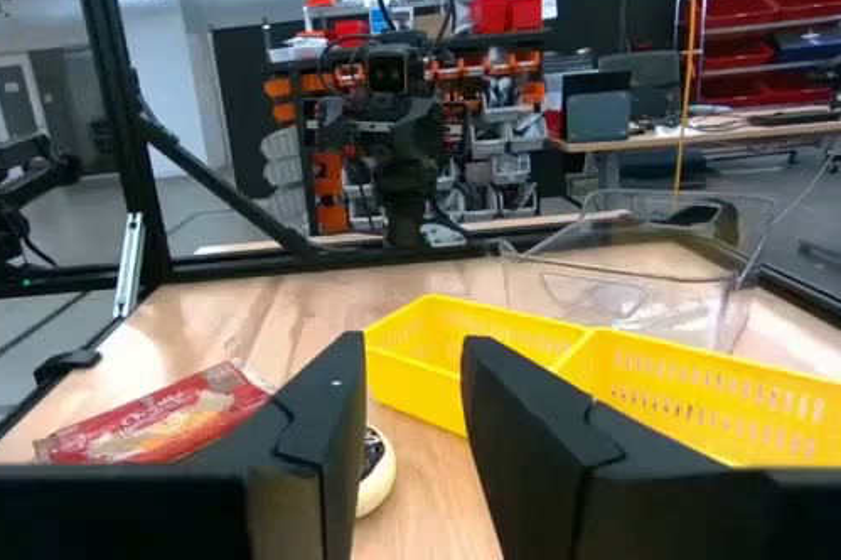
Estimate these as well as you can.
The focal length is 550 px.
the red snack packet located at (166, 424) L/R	left
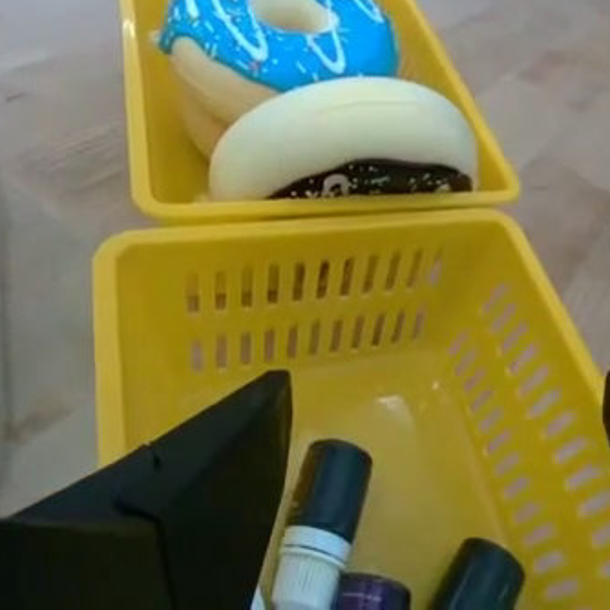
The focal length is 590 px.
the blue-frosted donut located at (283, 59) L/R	left
